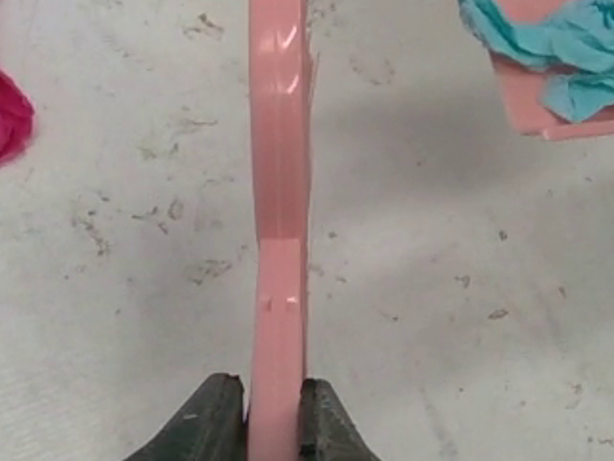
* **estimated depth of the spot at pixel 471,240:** 42.7cm
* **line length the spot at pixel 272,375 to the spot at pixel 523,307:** 30.9cm
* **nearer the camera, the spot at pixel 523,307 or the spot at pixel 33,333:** The spot at pixel 33,333
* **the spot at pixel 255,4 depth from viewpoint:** 14.9cm
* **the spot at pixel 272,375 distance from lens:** 13.4cm
